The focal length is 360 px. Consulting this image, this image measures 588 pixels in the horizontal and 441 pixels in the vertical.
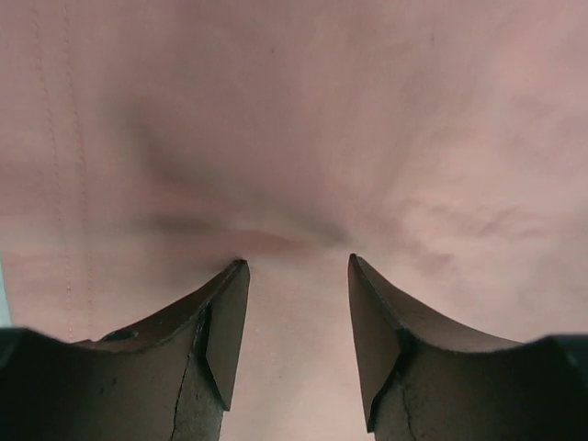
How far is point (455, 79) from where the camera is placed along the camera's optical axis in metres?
0.139

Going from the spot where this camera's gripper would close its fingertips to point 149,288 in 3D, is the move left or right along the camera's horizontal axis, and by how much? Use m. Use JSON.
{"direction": "left", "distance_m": 0.058}

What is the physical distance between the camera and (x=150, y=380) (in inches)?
2.23

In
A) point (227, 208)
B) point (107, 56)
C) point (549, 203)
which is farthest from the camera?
point (549, 203)

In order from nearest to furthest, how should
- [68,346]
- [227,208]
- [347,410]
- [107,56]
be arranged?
[68,346]
[107,56]
[227,208]
[347,410]

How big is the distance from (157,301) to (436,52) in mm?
145

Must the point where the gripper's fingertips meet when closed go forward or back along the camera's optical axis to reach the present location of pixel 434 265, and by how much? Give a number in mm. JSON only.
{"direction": "forward", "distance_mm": 40}

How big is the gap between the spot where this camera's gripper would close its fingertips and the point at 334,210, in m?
0.029

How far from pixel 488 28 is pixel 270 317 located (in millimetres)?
149

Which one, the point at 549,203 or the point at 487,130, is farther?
the point at 549,203

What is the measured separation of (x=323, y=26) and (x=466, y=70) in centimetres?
6.2

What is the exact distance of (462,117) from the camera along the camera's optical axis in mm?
149

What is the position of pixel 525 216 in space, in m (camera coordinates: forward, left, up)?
(0.193, -0.122, 0.003)

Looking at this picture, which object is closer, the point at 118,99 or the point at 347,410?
the point at 118,99

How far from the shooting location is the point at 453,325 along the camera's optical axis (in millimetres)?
80

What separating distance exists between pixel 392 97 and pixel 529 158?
0.087 m

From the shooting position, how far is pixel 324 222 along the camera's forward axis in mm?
153

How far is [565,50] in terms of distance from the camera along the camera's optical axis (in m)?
0.148

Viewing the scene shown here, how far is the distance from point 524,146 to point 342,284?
4.24 inches

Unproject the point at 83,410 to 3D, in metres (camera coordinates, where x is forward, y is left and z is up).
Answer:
(0.044, 0.027, -0.023)

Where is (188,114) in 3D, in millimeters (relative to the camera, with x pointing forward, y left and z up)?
(115, 35, 35)

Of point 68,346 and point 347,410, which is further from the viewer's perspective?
point 347,410

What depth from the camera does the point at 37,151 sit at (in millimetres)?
107

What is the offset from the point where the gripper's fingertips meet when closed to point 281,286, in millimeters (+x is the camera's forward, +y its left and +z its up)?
(14, 6, -11)

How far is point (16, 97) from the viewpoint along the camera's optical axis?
3.89 inches

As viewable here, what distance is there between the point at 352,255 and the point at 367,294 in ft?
0.169

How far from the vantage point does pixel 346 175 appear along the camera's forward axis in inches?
5.71
